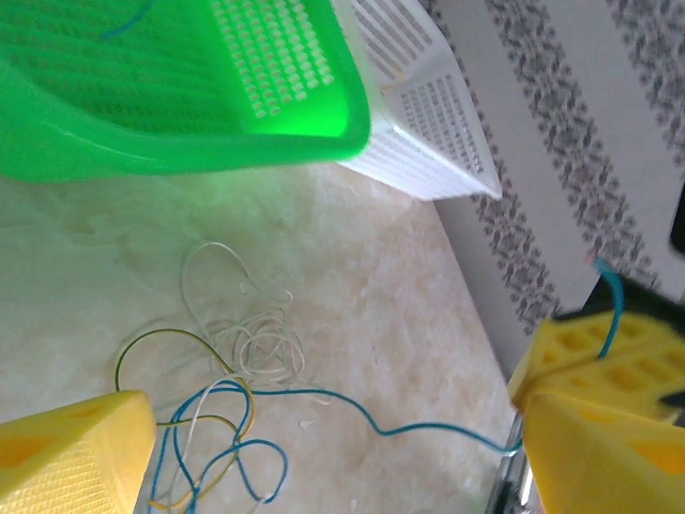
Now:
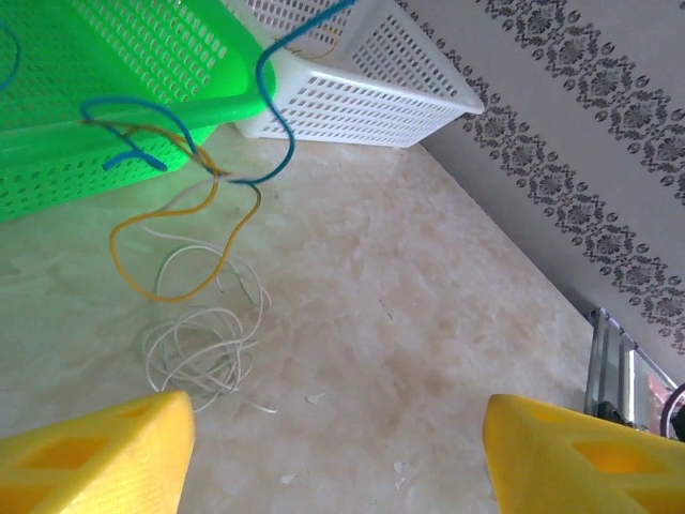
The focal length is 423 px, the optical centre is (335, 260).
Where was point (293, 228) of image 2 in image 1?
[320, 253]
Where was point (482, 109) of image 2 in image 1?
[499, 196]
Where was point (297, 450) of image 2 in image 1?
[282, 470]
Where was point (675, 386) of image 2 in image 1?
hidden
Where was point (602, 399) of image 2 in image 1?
[507, 479]
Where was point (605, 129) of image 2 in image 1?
[586, 248]
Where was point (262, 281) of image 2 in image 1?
[287, 299]
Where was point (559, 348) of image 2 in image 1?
[489, 423]
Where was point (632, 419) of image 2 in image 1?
[526, 500]
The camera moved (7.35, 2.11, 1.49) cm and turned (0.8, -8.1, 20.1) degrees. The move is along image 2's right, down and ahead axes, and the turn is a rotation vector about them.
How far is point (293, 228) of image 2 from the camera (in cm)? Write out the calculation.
Same point in image 1: (320, 253)
Lens distortion: small
With the camera's turn undone = (320, 253) rotated by (-0.8, 8.1, -20.1) degrees = (378, 254)
Parallax in x = 378 − 293 = 85 px
Pixels from centre = 378 − 335 = 43 px
Depth = (focal length × move right − pixels from centre × move ahead) ÷ parallax = (423 × 7.35 − 43 × 1.49) ÷ 85 = (3109.05 − 64.07) ÷ 85 = 3044.98 ÷ 85 = 35.8 cm
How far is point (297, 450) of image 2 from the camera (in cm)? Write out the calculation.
Same point in image 1: (282, 470)
Lens distortion: small
With the camera's turn undone = (282, 470) rotated by (-0.8, 8.1, -20.1) degrees = (418, 473)
Parallax in x = 418 − 297 = 121 px
Pixels from centre = 418 − 335 = 83 px
Depth = (focal length × move right − pixels from centre × move ahead) ÷ parallax = (423 × 7.35 − 83 × 1.49) ÷ 121 = (3109.05 − 123.67) ÷ 121 = 2985.38 ÷ 121 = 24.7 cm
